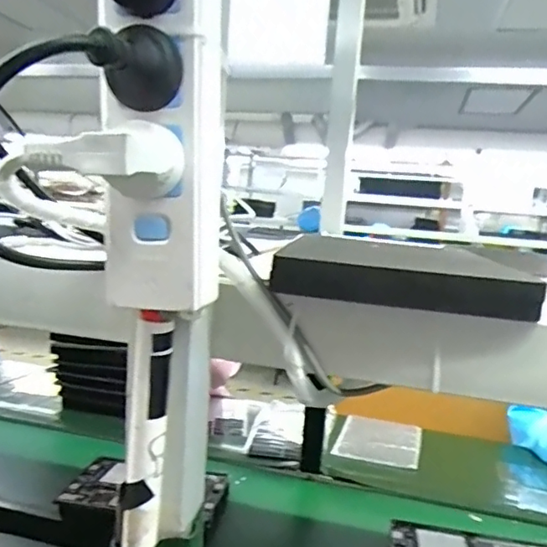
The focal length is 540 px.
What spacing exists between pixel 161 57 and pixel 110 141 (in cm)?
4.9

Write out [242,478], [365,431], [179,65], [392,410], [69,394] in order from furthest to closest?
[392,410], [69,394], [365,431], [242,478], [179,65]

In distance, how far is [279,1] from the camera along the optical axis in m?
1.08

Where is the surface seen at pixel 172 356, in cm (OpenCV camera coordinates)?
(-5.8, 4.8, 30.8)

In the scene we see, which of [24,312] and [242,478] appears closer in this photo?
[24,312]

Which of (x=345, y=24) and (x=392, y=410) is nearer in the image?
(x=345, y=24)

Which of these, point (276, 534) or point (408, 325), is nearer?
point (408, 325)

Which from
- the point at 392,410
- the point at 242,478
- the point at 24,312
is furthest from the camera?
the point at 392,410

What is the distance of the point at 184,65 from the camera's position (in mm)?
267

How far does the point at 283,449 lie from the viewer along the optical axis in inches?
44.01

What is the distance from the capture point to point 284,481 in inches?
40.40

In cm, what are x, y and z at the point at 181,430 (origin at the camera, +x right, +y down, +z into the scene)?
(-5.6, 9.6, 32.3)

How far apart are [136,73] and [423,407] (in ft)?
6.04

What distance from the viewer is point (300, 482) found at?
101.7 centimetres

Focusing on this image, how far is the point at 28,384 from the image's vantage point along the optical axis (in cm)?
159.4

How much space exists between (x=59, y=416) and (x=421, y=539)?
0.90 m

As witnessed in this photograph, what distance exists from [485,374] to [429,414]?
67.13 inches

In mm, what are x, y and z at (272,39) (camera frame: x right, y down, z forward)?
(-2, -475, 1142)

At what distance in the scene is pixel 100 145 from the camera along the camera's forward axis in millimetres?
248

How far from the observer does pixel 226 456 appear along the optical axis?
1.11 metres

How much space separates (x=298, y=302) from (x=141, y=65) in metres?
0.16

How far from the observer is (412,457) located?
3.765 feet

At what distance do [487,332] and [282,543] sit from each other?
77.6 centimetres
